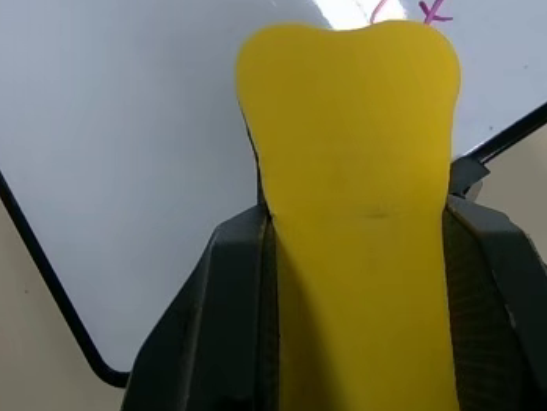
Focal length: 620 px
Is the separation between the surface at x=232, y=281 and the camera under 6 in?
Yes.
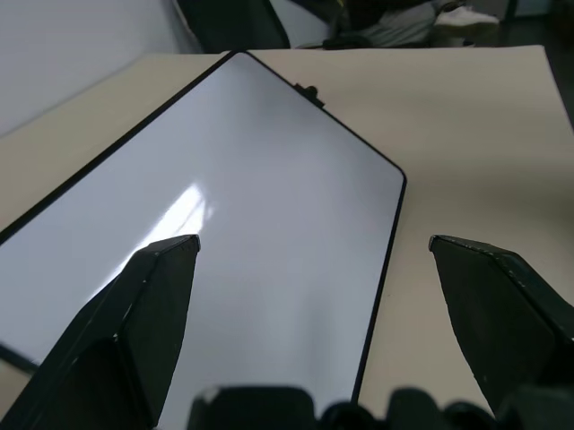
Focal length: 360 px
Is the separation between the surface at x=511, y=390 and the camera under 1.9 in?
No.
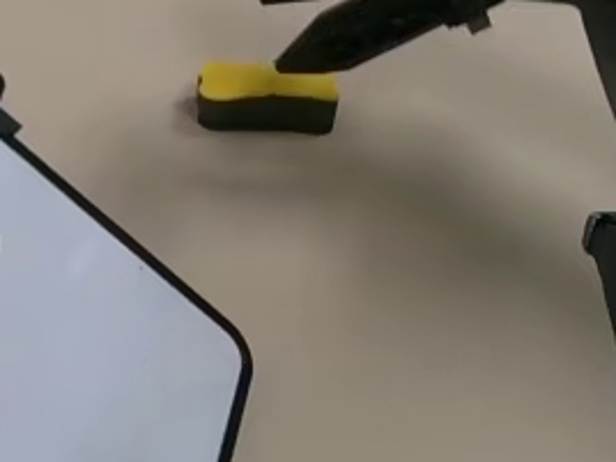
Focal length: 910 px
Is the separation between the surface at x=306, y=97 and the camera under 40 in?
Yes.
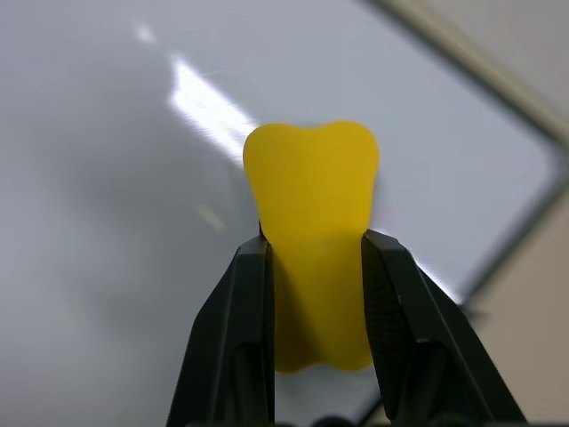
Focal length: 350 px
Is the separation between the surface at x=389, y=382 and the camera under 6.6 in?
Yes.
